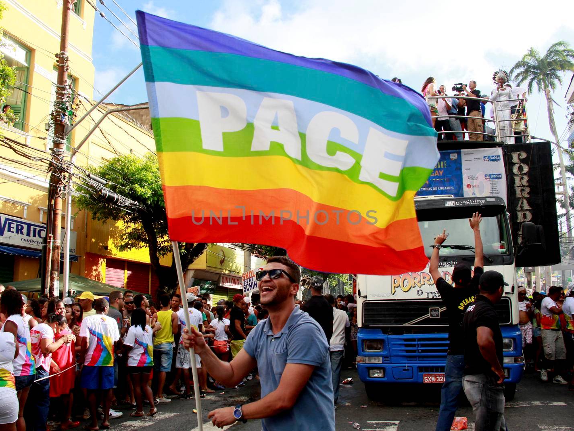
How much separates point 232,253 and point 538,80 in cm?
3029

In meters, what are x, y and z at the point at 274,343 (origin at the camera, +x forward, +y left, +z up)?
(2.99, 0.07, -0.72)

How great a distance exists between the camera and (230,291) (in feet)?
124

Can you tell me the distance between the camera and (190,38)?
3.57 meters

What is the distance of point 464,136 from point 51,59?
15282 mm

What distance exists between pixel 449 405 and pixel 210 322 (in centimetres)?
834

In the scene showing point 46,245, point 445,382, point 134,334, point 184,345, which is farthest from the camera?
point 46,245

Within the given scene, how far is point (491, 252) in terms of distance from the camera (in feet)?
27.2

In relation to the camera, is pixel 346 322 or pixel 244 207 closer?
pixel 244 207

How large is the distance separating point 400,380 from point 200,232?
5.86 m

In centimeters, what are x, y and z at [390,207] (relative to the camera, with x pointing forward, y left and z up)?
(388, -75, 6)

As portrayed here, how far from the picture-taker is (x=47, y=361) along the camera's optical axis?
6.80 metres

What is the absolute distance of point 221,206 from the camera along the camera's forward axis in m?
3.32

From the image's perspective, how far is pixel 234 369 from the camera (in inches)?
126

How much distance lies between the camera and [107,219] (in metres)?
23.0

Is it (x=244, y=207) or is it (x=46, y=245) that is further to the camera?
(x=46, y=245)

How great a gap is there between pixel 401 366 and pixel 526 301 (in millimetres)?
8491

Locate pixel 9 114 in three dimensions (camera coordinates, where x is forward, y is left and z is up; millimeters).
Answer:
(13948, 7280, 2660)

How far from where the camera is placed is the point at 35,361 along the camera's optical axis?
660cm

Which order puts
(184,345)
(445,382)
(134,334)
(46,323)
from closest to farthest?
(184,345)
(445,382)
(46,323)
(134,334)

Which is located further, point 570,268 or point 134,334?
point 570,268

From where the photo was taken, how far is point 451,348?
5.44 m

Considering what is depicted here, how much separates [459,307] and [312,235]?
2.70m
